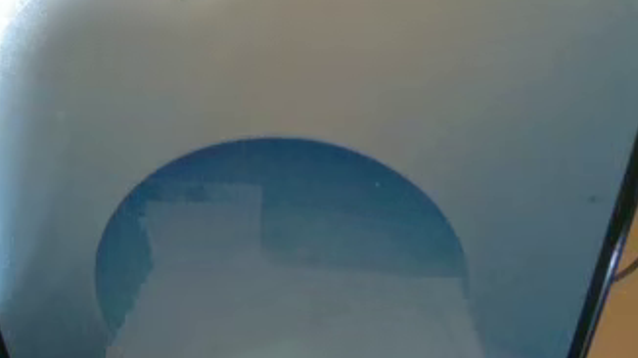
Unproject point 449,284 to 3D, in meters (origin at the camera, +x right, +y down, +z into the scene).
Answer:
(0.016, 0.013, 0.077)

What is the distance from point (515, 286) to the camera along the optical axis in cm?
7.7

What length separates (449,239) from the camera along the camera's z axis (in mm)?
74

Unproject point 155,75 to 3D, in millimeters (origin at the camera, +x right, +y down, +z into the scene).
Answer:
(-17, -11, 65)

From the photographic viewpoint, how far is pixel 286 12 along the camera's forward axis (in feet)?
0.202

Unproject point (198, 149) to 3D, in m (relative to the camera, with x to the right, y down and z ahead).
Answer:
(-0.013, -0.003, 0.069)

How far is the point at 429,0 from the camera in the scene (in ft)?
0.201

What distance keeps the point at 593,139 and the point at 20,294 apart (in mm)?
69

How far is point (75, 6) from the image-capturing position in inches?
2.41

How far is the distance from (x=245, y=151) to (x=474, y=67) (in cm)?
2.5

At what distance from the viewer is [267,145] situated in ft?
0.225

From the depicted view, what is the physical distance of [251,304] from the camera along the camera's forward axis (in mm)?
79

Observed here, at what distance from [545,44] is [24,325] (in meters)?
0.070

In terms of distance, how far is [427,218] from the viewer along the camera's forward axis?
73mm

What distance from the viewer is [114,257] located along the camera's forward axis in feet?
0.247

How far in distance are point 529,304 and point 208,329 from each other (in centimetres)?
4.0
